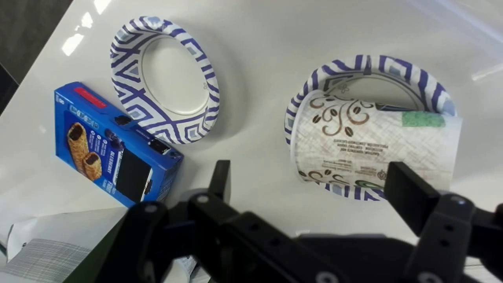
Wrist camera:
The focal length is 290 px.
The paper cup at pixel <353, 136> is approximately 6.6 cm in width.
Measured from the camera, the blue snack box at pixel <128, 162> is 41.9 cm away.
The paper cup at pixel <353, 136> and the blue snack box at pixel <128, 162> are 33.0 cm apart.
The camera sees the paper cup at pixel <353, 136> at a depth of 21.5 cm.
